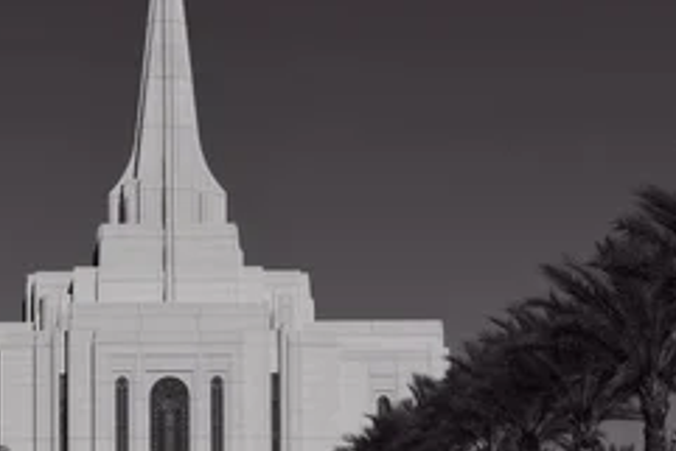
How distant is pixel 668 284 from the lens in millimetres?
37643

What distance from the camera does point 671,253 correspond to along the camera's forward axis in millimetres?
38210

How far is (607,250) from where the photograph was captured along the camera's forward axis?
1630 inches

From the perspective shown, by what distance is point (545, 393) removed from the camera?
2023 inches

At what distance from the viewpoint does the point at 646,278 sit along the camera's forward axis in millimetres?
39172

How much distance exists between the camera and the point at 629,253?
40.8 meters

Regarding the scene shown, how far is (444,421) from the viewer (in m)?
60.5

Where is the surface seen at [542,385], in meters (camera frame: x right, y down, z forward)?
(4.80, 3.76, 50.49)

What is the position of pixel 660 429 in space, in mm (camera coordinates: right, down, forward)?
(6676, 4251, 44654)

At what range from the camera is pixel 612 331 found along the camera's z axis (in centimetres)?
4356

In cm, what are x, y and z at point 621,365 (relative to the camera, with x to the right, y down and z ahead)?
(596, 296, 4540)

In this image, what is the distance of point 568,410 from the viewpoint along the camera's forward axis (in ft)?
169
